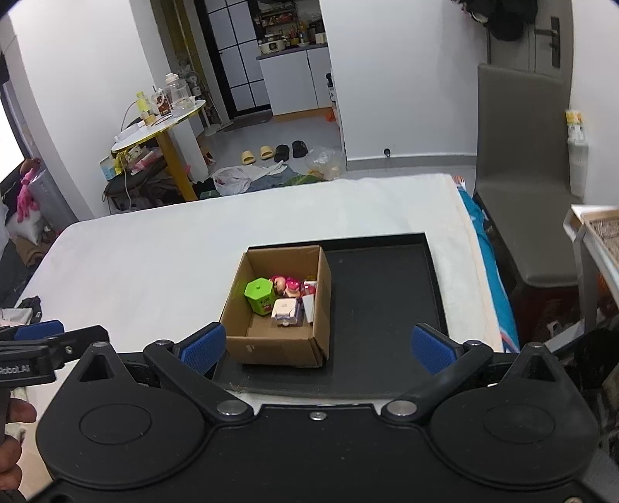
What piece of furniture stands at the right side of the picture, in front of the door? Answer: A high-backed chair
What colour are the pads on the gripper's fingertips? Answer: The pads on the fingertips are blue.
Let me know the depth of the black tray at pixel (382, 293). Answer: 20.8in
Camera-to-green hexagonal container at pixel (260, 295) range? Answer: 19.4in
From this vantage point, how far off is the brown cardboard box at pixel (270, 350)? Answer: 15.7in
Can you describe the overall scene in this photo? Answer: Black robot gripper parts with blue pads reach over a surface covered with a white cloth, where an open box of small colourful items sits on a dark tray. Behind it is a lived-in room with white walls, a chair, a cluttered small table and some footwear on the floor. A kitchen-like area with a counter is visible further back.
